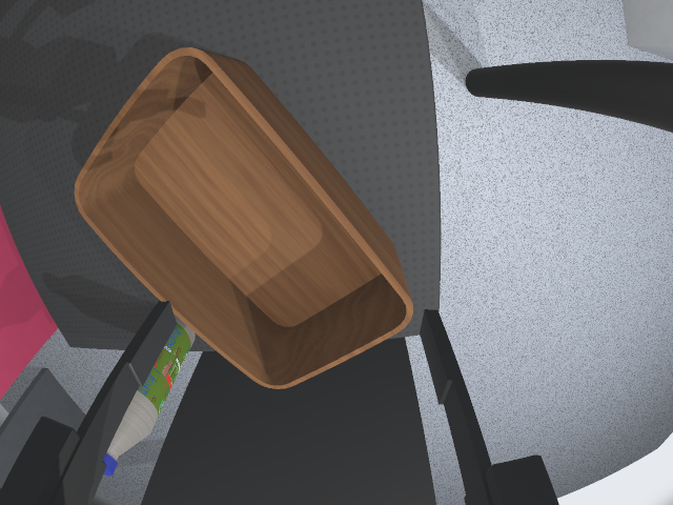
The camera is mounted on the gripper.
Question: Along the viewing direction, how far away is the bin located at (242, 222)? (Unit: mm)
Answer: It's about 287 millimetres away.

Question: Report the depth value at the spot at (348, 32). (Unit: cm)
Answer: Somewhere near 21.3 centimetres.

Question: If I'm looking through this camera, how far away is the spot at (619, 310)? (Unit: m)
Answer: About 1.230 metres.

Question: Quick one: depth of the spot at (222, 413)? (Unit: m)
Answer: 0.666 metres from the camera.

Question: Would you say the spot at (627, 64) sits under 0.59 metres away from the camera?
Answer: Yes

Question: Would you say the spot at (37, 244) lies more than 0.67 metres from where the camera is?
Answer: No

